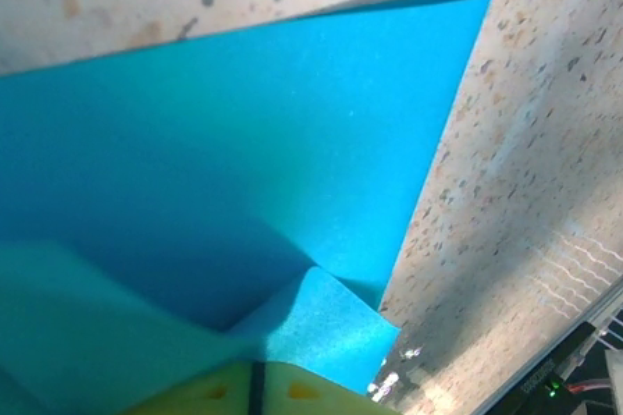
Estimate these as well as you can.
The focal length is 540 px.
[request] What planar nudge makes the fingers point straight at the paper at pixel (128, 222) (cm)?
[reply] Left 1.3 centimetres / up 4.5 centimetres.
